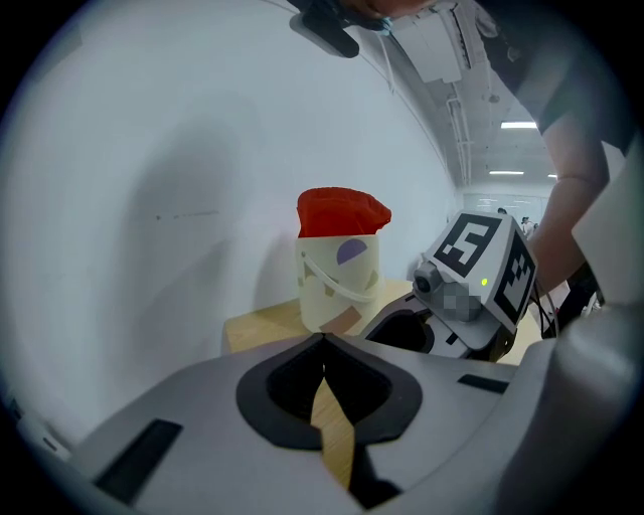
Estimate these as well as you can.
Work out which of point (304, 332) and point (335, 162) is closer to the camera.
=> point (304, 332)
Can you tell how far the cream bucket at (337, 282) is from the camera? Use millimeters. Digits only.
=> 251
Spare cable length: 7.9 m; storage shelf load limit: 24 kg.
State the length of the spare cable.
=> The spare cable is 7.9 m long.
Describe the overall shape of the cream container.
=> Roughly cylindrical.
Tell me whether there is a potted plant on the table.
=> No, there is no potted plant on the table.
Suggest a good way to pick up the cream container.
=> Lift it by its handle.
